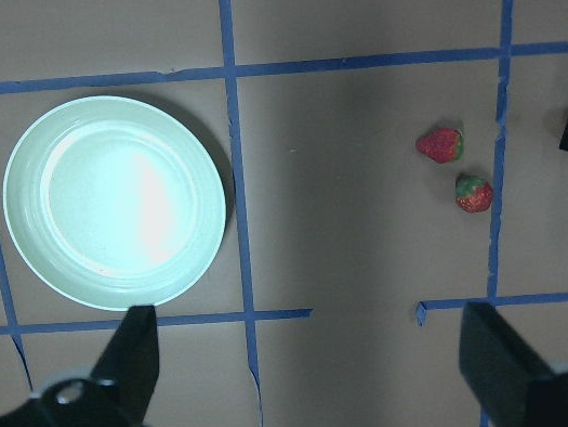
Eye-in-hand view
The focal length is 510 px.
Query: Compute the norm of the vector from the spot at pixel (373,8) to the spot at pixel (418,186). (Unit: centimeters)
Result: 16.2 cm
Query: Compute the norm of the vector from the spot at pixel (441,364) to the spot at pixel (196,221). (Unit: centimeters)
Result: 28.9 cm
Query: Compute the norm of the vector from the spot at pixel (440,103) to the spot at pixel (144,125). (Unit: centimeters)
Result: 26.0 cm
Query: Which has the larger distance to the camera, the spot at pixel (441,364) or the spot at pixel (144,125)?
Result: The spot at pixel (441,364)
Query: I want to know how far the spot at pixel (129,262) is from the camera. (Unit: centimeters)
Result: 47.8 cm
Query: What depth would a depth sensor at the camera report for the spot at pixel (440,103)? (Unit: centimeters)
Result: 44.6 cm
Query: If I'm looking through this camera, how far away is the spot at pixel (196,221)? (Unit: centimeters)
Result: 46.5 cm
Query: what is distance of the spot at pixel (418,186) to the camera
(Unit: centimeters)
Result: 46.9 cm
